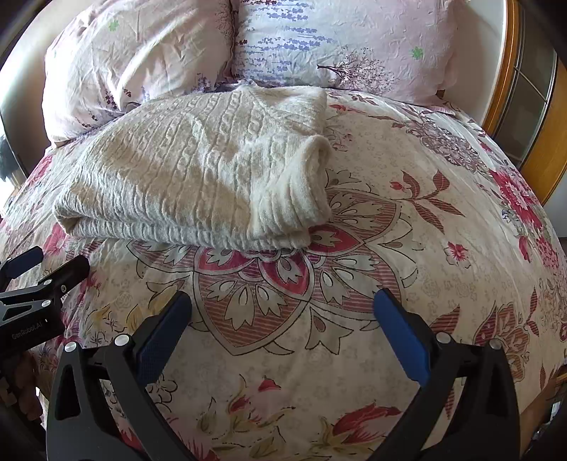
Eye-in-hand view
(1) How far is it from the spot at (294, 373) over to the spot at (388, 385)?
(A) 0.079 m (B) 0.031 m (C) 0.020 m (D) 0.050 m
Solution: (D)
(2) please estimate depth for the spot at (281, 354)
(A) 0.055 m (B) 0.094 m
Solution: (B)
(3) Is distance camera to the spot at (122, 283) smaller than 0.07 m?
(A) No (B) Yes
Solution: (A)
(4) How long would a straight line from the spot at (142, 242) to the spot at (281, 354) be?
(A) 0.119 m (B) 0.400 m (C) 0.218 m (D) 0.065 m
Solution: (A)
